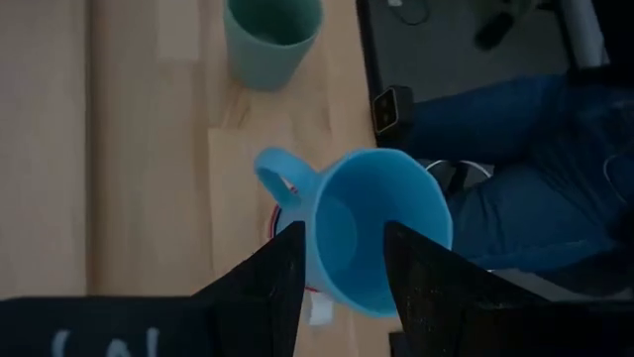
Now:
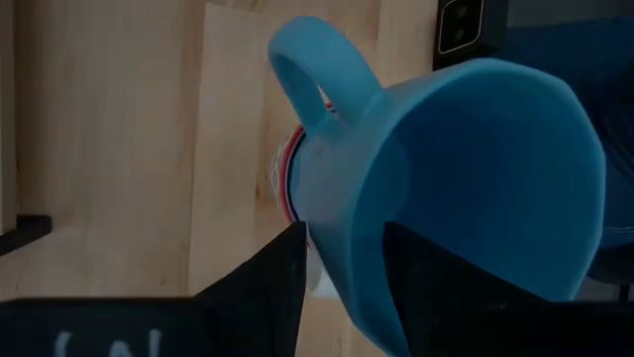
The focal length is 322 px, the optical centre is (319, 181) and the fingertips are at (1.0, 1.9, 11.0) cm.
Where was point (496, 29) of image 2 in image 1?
[408, 111]
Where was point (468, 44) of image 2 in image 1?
[392, 124]
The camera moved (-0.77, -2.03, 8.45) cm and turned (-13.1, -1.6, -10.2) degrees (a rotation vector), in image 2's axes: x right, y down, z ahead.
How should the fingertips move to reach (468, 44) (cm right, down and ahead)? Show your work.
Same point in image 1: (392, 124)
Lens distortion: small
Corrected for the turn = (392, 124) rotated by (13.1, 1.6, 10.2) degrees = (423, 59)
Parallax in x = 423 − 468 = -45 px
Pixels from centre = 423 − 319 = 104 px
Depth = (focal length × move right − pixels from centre × move ahead) ÷ parallax = (322 × (-0.77) − 104 × 8.45) ÷ (-45) = (-247.94 − 878.8) ÷ (-45) = -1126.74 ÷ (-45) = 25.0 cm
Right of the camera ≈ 11.7 cm
Down from the camera ≈ -10.9 cm
Offset = (right, down, depth) − fingertips = (11.7, -10.9, 25.0) − (1.0, 1.9, 11.0) = (10.7, -12.8, 14.0) cm
If I closed now, would that point be between the fingertips? no
